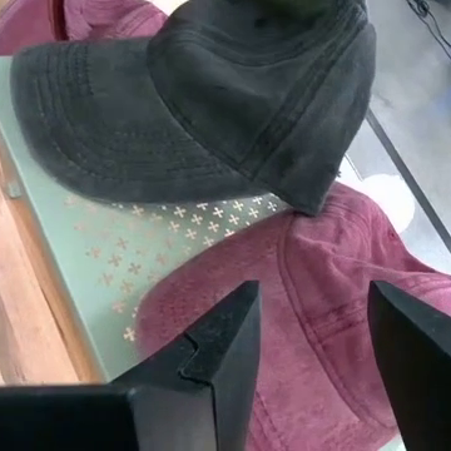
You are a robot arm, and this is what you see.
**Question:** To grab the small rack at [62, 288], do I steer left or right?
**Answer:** left

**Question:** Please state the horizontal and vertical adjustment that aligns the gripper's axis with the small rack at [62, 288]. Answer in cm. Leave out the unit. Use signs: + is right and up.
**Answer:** [-12.5, -4.9]

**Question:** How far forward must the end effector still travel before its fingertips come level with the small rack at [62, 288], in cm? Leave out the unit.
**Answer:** 8.9

